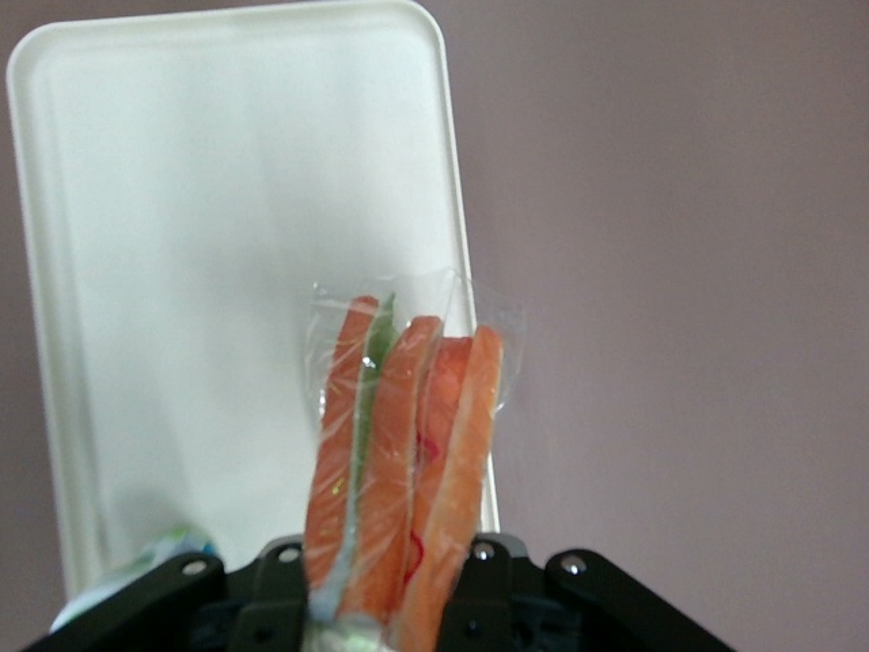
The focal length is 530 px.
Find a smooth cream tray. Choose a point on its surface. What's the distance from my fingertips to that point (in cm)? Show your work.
Where the fingertips would meet: at (407, 506), depth: about 15.5 cm
Smooth cream tray: at (204, 178), depth: about 32.8 cm
Forward = object depth - fingertip depth = 32.8 - 15.5 = 17.3 cm
Right of the fingertips: about -13.9 cm
Down from the fingertips: about -14.7 cm
Distance = sqrt(forward^2 + right^2 + down^2) = sqrt(17.3^2 + (-13.9)^2 + (-14.7)^2) = 26.6 cm
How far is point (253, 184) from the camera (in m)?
0.330
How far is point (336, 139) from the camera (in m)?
0.333
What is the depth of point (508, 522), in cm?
34.3
